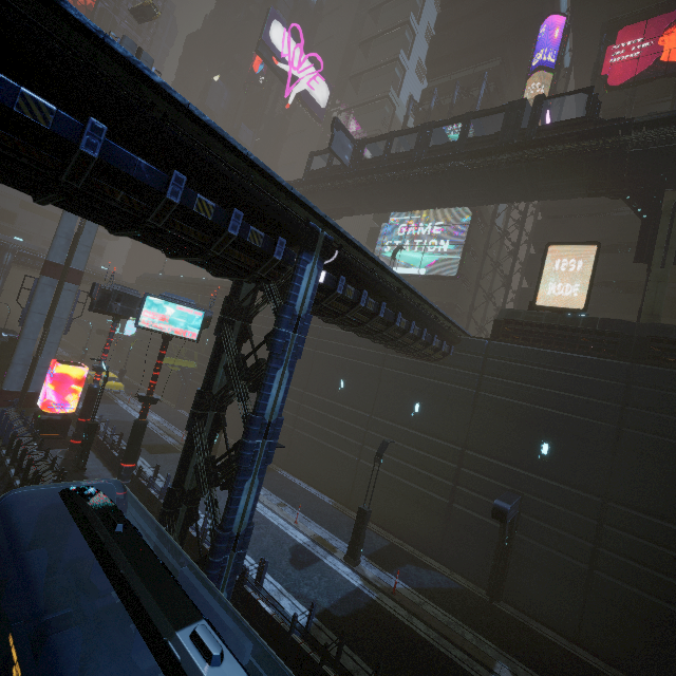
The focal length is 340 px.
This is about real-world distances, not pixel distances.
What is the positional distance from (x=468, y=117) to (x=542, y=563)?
85.7ft

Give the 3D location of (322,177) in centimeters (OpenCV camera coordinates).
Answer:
(-135, -1409, 2977)

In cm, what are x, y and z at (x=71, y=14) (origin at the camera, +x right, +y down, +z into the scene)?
(-346, -419, 438)

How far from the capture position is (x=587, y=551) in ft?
46.6

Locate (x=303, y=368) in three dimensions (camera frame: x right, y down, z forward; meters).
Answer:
(-2.65, 2.33, 26.11)

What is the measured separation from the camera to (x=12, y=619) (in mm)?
5121

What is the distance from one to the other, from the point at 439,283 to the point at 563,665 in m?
26.4

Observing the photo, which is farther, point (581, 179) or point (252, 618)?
point (581, 179)

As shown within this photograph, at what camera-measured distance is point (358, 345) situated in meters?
23.5

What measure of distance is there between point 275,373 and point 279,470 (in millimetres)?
18019

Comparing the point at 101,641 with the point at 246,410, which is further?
the point at 246,410

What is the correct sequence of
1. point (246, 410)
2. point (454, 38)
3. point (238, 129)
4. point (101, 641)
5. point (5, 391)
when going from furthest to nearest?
point (238, 129) → point (454, 38) → point (5, 391) → point (246, 410) → point (101, 641)

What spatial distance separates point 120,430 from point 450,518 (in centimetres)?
2240

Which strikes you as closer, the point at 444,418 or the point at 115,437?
the point at 444,418

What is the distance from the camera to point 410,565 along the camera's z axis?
650 inches

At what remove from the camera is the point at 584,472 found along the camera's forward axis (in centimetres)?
1499

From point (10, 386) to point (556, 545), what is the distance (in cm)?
3275

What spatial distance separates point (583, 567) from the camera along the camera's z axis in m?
14.2

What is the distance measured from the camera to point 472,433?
1803 cm

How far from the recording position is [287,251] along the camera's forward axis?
28.5 feet

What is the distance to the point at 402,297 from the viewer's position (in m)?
13.2

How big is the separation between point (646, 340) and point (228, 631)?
1866 centimetres

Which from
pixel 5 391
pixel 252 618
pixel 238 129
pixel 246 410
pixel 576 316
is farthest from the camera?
pixel 238 129
